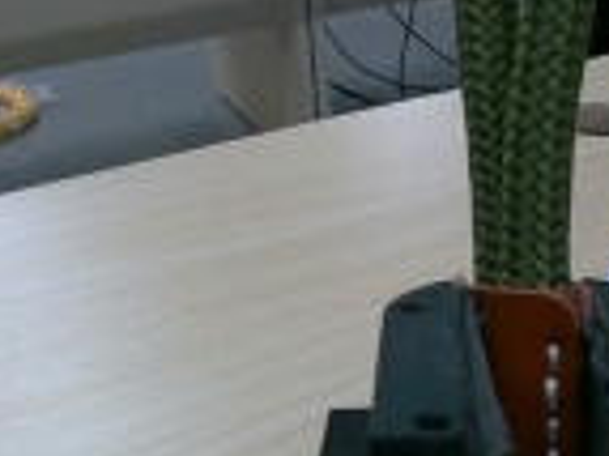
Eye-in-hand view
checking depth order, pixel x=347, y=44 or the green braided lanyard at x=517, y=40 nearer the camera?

the green braided lanyard at x=517, y=40

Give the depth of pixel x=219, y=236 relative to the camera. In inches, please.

17.6 inches

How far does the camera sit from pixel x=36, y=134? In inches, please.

90.4 inches

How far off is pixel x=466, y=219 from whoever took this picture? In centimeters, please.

44.2 centimeters

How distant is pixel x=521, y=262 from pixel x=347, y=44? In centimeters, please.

230.5 centimeters

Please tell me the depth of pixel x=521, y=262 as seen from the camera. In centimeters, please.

8.1 centimeters

